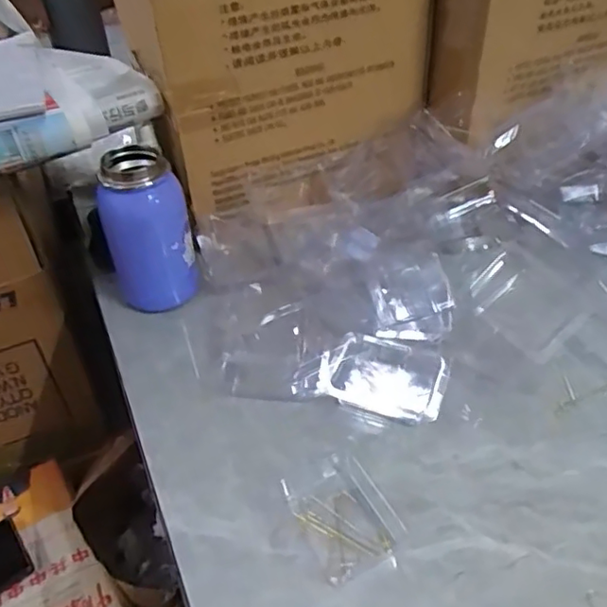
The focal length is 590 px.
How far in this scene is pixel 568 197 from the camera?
599mm

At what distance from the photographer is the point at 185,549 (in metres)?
0.384

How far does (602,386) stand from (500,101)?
32.0 centimetres

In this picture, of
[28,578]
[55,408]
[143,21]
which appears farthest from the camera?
[55,408]

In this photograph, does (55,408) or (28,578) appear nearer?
(28,578)

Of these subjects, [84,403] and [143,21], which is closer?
[143,21]

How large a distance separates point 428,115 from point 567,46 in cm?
17.4

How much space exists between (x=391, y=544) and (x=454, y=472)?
0.074 m

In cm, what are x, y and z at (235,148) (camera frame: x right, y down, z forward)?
(-6.7, -15.3, 58.6)

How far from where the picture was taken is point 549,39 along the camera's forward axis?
60.2cm

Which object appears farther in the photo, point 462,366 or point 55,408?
point 55,408

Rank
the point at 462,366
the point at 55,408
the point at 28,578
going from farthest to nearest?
the point at 55,408, the point at 28,578, the point at 462,366

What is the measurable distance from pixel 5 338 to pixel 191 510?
384 mm

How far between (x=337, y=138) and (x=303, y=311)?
221 mm

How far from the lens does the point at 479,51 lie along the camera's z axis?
1.878 feet

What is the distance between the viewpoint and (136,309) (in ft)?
1.877

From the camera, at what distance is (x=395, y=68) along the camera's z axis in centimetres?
61.1

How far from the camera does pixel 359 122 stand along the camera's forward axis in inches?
24.75

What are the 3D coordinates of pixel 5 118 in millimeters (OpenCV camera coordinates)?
(-245, -152, 485)

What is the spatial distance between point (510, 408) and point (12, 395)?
581 mm

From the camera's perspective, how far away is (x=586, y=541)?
1.255ft

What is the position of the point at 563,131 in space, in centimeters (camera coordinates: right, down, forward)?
(26.1, -17.2, 59.2)

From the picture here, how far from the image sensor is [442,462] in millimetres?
433
